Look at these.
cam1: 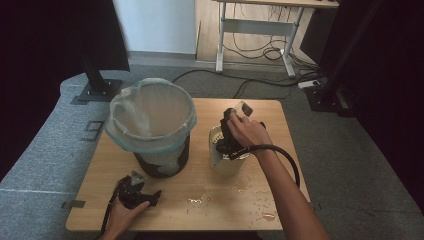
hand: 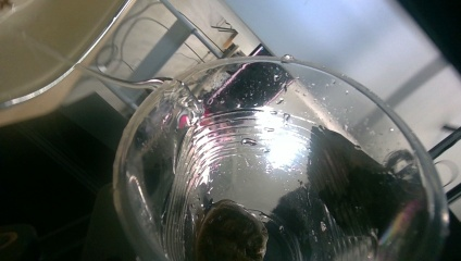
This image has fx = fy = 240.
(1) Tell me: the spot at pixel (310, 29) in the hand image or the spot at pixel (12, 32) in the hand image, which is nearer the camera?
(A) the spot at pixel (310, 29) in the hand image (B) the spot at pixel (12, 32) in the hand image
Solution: B
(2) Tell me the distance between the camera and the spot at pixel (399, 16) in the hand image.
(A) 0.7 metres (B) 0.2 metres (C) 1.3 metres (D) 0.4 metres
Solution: C
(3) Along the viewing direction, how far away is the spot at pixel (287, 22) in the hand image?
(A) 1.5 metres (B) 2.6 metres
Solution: A
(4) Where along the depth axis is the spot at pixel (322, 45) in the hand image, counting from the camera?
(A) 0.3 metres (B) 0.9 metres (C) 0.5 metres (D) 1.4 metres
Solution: D
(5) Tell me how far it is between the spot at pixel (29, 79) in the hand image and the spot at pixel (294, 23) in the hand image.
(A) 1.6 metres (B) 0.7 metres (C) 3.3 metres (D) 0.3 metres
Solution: A
